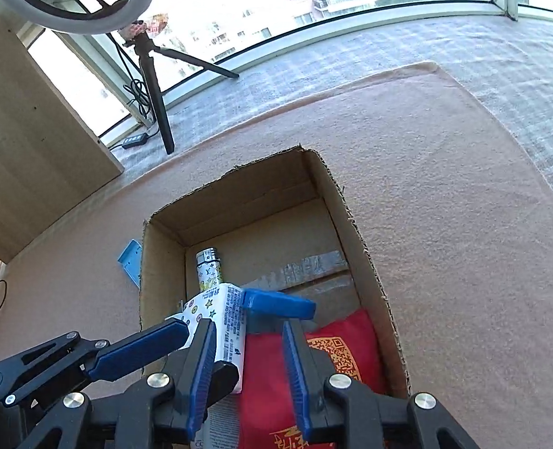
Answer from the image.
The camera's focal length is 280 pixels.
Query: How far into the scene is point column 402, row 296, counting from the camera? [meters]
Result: 0.200 m.
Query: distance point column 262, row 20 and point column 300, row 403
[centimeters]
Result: 57.2 cm.
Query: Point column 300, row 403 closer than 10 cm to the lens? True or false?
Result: True.
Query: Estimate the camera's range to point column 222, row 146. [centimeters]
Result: 36.8 cm.
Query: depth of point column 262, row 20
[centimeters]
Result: 43.6 cm.
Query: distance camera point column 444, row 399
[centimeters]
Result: 14.9 cm.
